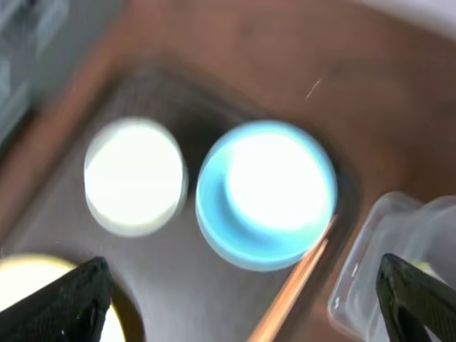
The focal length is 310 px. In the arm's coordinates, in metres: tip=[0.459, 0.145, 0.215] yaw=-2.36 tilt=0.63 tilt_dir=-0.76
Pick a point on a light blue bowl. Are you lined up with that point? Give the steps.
Light blue bowl: pixel (260, 250)
Where the gripper would land if it went straight down: (242, 250)
Error right in the image ≈ 0.018 m
Error up in the image ≈ 0.000 m
Image right, in the arm's axes = (cos(yaw), sin(yaw)) = (cos(-2.36), sin(-2.36)) = (-0.710, -0.704)
Image up, in the arm's axes = (-sin(yaw), cos(yaw)) = (0.704, -0.710)
Move = error right × image right + error up × image up = 0.018 × (-0.710, -0.704) + 0.000 × (0.704, -0.710) = (-0.013, -0.013) m
Target = tip + move = (0.459, 0.145) + (-0.013, -0.013) = (0.446, 0.132) m
Length of the move = √((-0.013)² + (-0.013)²) = 0.018 m
Lined up (within 0.02 m)? 0.018 < 0.02, so yes
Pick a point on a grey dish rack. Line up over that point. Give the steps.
Grey dish rack: pixel (9, 58)
Where the gripper would land if it went straight down: (242, 250)
Error right in the image ≈ -0.206 m
Error up in the image ≈ 0.165 m
Image right, in the arm's axes = (cos(yaw), sin(yaw)) = (cos(-2.36), sin(-2.36)) = (-0.710, -0.704)
Image up, in the arm's axes = (-sin(yaw), cos(yaw)) = (0.704, -0.710)
Move = error right × image right + error up × image up = -0.206 × (-0.710, -0.704) + 0.165 × (0.704, -0.710) = (0.262, 0.028) m
Target = tip + move = (0.459, 0.145) + (0.262, 0.028) = (0.721, 0.173) m
Length of the move = √(0.262² + 0.028²) = 0.263 m
Lined up already (within 0.02 m)? 0.263 ≥ 0.02, so no
